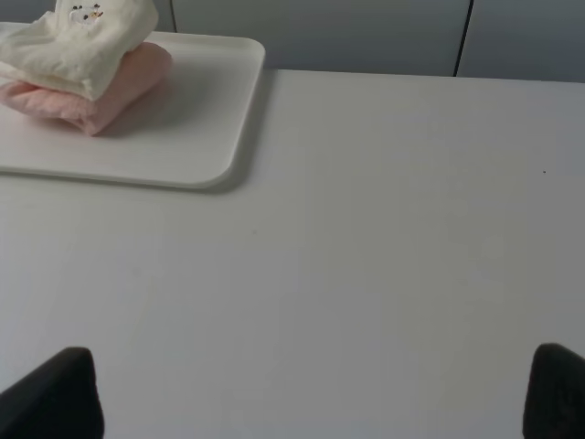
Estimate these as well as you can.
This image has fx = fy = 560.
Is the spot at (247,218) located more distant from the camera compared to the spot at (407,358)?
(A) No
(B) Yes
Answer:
B
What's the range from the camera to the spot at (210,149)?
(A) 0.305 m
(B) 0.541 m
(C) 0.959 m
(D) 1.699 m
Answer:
B
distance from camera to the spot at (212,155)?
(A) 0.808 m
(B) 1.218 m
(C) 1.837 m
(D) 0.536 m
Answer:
D
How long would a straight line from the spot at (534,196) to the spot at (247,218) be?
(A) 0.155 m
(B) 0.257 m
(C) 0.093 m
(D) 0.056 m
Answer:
B
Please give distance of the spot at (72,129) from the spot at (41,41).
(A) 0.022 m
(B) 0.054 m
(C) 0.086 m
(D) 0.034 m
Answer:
C
